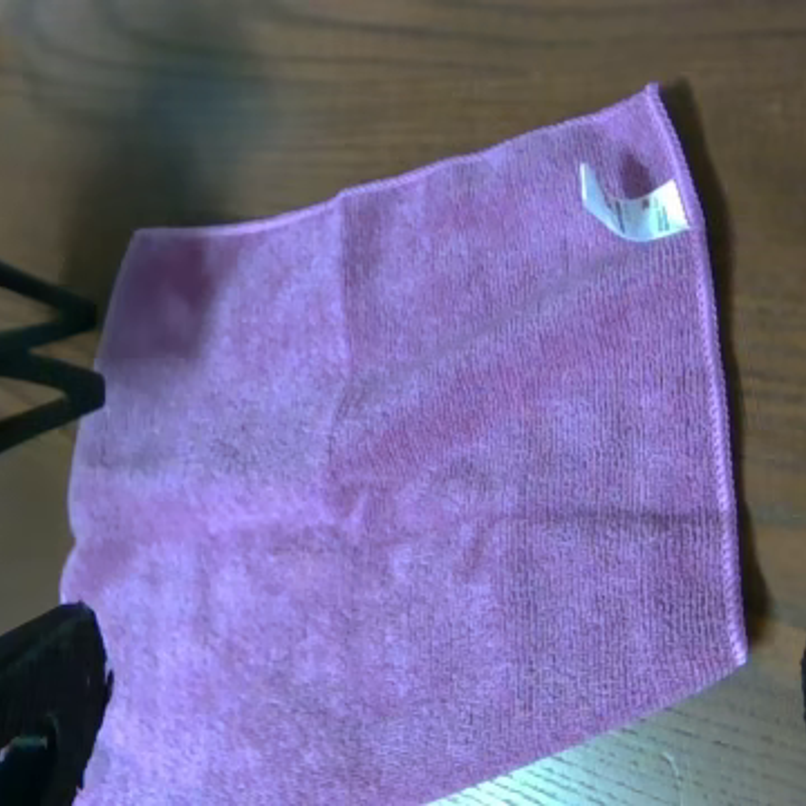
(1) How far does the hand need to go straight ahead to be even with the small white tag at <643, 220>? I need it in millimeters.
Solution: 162 millimeters along the approach axis.
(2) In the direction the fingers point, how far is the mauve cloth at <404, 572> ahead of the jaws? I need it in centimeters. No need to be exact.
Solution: 14 centimeters ahead.
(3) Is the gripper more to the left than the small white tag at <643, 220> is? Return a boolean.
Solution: true
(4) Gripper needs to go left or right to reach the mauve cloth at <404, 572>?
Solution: Looks like left.
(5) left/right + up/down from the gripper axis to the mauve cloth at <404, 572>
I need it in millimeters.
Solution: It's 16 millimeters left and 91 millimeters down.
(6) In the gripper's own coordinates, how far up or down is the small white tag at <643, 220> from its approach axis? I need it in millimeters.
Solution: Move the gripper 27 millimeters up.
